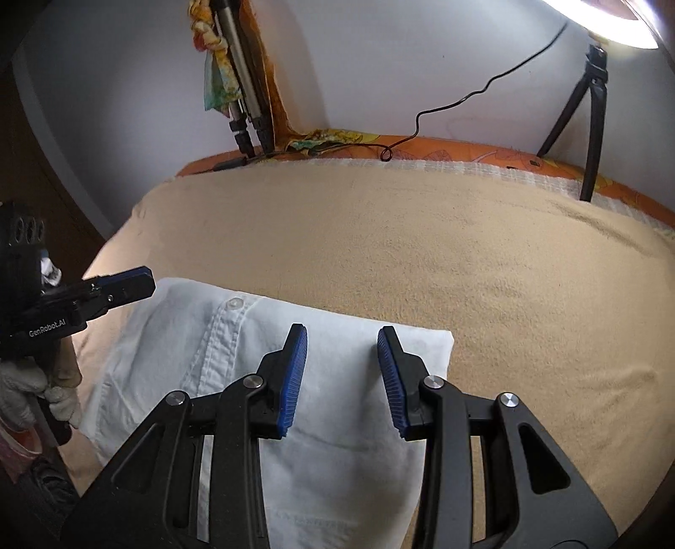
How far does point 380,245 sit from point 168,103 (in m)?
0.570

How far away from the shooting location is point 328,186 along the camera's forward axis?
0.283 m

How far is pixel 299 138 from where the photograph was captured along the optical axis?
0.379m

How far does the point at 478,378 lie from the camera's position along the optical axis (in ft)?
0.422

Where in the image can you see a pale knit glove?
(25, 392)

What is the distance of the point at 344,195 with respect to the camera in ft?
0.872

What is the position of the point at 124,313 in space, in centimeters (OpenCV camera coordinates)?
(-24.6, 5.5, 21.9)

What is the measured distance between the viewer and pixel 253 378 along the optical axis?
0.078 m

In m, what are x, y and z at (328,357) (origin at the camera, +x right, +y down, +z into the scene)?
(-0.005, 0.048, 0.131)

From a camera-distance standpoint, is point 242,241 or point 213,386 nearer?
point 213,386

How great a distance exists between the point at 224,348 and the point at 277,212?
0.170 meters

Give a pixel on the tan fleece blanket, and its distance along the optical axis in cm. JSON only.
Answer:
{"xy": [422, 253], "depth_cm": 19.6}

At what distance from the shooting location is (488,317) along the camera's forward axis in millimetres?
151

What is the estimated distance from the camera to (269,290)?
0.667 ft

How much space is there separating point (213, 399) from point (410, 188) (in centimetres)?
24.9

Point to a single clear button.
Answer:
(234, 302)

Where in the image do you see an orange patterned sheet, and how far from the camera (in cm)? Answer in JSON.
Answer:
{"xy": [464, 154], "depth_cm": 29.1}

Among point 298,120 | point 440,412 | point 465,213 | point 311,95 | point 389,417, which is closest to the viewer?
point 440,412

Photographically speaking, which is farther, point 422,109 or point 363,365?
point 422,109

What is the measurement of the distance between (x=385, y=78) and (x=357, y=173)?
0.156 meters

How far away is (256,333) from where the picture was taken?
14.4 centimetres
